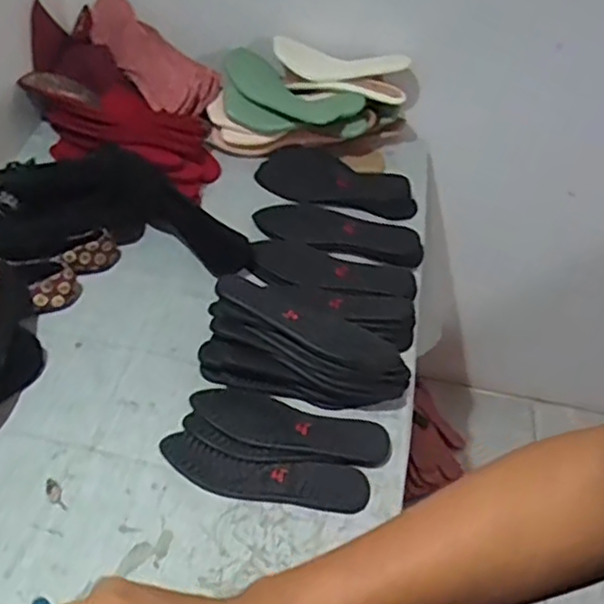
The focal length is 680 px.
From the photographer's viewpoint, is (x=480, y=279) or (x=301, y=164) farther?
(x=480, y=279)

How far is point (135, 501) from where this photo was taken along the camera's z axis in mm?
755

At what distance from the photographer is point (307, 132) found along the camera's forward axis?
1.07 m

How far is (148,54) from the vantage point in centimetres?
107.6

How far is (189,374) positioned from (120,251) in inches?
9.02

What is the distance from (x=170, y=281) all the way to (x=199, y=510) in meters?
0.34

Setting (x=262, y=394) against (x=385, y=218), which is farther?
(x=385, y=218)

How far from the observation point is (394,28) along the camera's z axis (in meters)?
0.97

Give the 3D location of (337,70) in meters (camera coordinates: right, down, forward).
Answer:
(0.057, -0.367, 1.068)

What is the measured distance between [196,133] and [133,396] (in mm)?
448

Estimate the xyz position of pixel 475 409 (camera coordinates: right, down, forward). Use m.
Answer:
(0.444, 0.275, 1.751)

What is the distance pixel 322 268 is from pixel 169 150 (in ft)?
1.01

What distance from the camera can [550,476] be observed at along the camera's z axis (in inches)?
15.48

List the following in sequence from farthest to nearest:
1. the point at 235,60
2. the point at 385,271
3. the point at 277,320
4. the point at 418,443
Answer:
the point at 418,443 > the point at 235,60 > the point at 385,271 > the point at 277,320

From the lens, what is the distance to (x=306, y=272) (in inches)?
37.61

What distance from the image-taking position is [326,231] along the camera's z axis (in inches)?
39.32

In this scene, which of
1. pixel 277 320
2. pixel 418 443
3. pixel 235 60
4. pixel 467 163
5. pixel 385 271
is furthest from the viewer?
pixel 418 443

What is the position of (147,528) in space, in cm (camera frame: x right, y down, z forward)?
(-16.7, 24.5, 73.8)

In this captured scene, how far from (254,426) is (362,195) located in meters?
0.45

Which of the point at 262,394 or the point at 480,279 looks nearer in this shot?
the point at 262,394

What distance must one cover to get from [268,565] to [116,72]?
780 millimetres

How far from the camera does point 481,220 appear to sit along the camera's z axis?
1.50 metres

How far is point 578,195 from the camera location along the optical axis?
50.39 inches
